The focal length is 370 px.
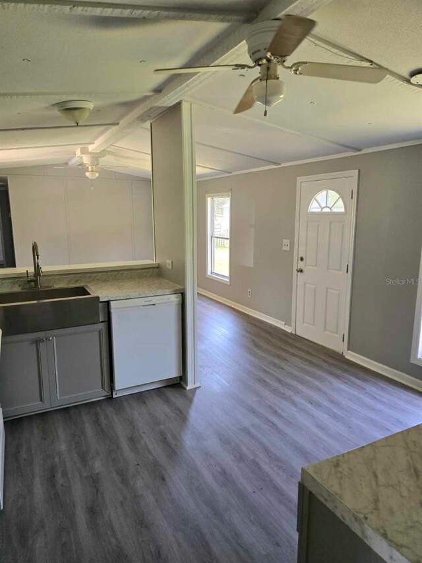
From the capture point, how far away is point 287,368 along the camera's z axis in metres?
3.94

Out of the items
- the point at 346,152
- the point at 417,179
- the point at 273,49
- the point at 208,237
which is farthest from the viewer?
the point at 208,237

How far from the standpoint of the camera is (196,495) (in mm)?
2162

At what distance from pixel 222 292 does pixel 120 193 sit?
3.02m

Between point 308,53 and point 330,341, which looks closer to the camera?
point 308,53

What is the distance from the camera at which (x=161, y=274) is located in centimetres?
390

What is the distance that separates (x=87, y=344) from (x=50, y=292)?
69 centimetres

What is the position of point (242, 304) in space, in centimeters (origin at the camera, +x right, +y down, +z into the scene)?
(53, 38, 617)

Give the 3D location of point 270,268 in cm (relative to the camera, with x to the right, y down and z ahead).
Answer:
(87, -19, 545)

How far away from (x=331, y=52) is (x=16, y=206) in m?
6.25

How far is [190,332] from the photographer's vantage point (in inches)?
135

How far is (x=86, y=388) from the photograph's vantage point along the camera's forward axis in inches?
123

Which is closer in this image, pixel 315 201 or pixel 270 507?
pixel 270 507

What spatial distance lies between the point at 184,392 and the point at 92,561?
172 centimetres

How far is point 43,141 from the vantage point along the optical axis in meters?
4.03

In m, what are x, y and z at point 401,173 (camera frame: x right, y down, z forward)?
(1.82, -1.03, 3.53)

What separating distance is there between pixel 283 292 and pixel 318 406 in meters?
2.26

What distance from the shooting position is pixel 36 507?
2057mm

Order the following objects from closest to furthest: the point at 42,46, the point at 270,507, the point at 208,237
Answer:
the point at 42,46
the point at 270,507
the point at 208,237

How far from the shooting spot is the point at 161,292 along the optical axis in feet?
10.8

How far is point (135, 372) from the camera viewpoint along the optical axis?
329 centimetres

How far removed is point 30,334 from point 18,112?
1.66m

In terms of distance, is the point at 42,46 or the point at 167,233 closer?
the point at 42,46
